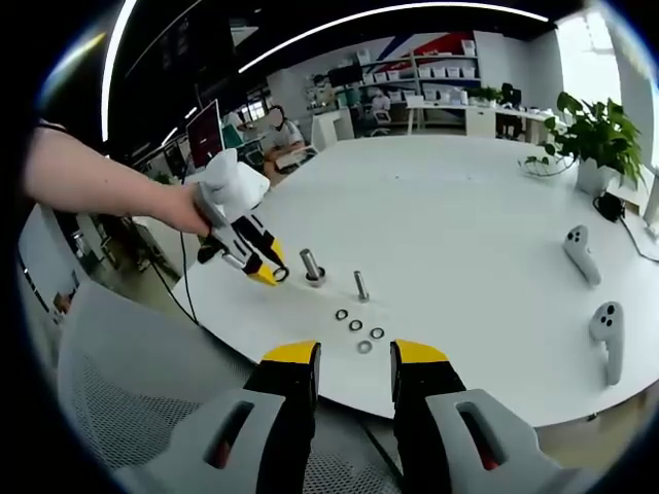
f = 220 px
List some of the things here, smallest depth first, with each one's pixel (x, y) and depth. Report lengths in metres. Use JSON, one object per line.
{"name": "metal bolt", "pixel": [363, 295], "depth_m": 0.320}
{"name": "computer monitor", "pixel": [205, 135], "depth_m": 0.688}

